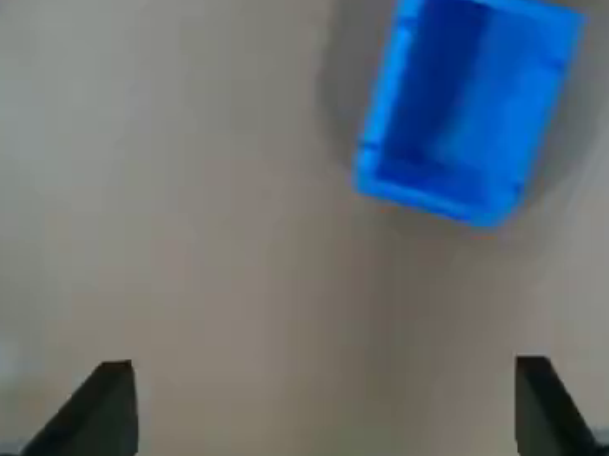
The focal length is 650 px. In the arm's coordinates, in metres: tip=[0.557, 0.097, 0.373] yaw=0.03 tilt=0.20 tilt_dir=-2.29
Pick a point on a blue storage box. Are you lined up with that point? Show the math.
Blue storage box: pixel (465, 97)
Where the gripper would land: (421, 84)
Offset right in the picture ≈ 0.034 m
Offset up in the picture ≈ -0.010 m
Picture right, in the arm's axes = (cos(yaw), sin(yaw)) = (cos(0.03), sin(0.03)) = (1.000, 0.030)
Picture up, in the arm's axes = (-sin(yaw), cos(yaw)) = (-0.030, 1.000)
Move = offset right × picture right + offset up × picture up = 0.034 × (1.000, 0.030) + (-0.010) × (-0.030, 1.000) = (0.034, -0.009) m
Target = tip + move = (0.557, 0.097) + (0.034, -0.009) = (0.591, 0.088) m
Length of the move = √(0.034² + (-0.009)²) = 0.035 m
Lined up (within 0.02 m)? 0.035 ≥ 0.02, so no
